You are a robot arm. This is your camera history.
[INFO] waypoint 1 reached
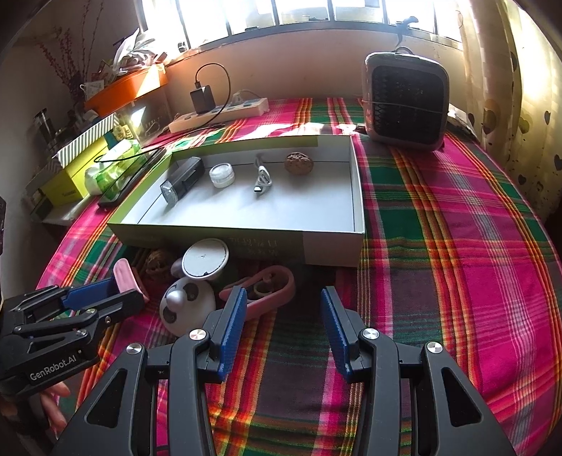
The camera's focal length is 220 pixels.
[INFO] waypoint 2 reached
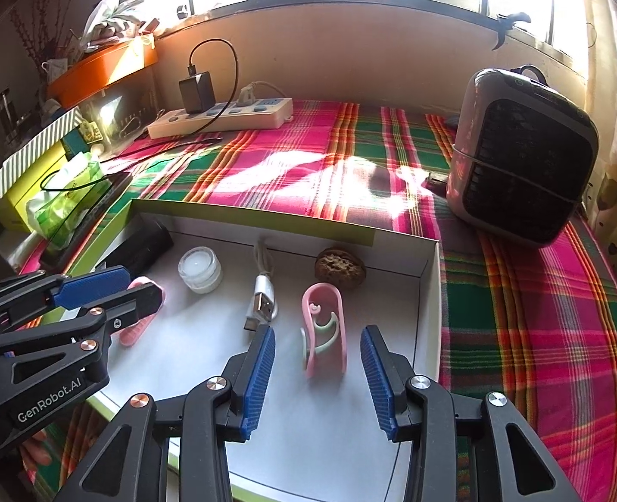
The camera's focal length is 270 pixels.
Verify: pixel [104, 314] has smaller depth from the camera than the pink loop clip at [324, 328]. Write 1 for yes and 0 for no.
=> 1
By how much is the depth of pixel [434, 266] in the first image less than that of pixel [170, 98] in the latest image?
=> 34.7 cm
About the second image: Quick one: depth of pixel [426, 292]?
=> about 13.9 cm
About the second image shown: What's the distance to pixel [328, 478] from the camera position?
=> about 9.1 cm
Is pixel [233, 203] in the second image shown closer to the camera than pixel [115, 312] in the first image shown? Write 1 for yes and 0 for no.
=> 0
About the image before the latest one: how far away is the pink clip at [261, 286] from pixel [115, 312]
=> about 10.3 cm
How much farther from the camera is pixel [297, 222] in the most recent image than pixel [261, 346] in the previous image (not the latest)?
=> 3.9 cm
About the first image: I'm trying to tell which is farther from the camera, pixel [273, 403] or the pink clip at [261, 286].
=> the pink clip at [261, 286]
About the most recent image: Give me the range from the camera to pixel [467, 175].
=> about 16.5 cm
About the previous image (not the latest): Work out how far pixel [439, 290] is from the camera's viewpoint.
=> about 12.2 cm
